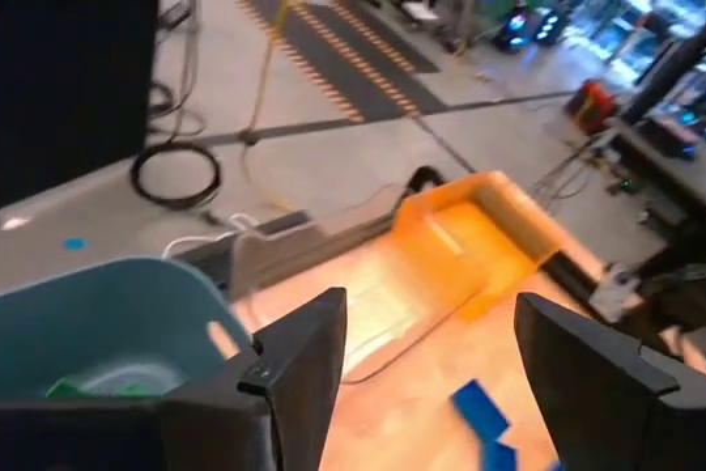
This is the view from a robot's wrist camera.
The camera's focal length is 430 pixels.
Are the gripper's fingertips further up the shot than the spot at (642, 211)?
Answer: no
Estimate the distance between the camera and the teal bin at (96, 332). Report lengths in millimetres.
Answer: 324 mm
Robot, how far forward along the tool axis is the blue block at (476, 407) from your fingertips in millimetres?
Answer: 279 mm
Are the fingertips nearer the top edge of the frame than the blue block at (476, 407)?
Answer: yes
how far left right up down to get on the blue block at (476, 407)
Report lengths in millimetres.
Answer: 79 mm right / 278 mm down
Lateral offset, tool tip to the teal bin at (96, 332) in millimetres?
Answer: 242 mm left
